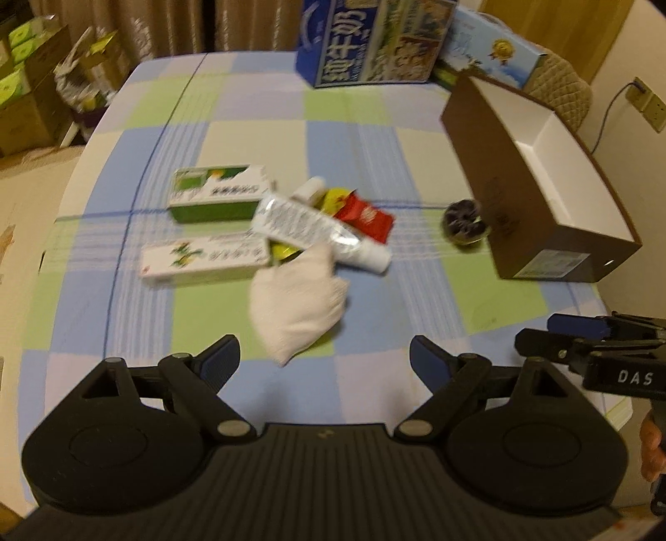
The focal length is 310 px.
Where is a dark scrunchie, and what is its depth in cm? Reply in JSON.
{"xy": [464, 222], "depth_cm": 34.5}
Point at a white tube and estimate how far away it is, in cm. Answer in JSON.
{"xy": [320, 231], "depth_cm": 30.8}
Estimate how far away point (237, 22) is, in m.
1.10
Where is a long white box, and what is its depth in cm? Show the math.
Pixel: (204, 260)
Edge pixels: (201, 236), (207, 281)
Size in pixels = sqrt((207 - 201)**2 + (281 - 236)**2) = 45 px
Physical size ~ 4.4 cm
Distance = focal length * physical size / size in pixels = 310 * 4.4 / 45 = 30.3 cm
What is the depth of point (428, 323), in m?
0.30
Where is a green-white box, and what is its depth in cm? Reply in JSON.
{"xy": [216, 193], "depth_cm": 31.1}
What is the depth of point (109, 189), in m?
0.33
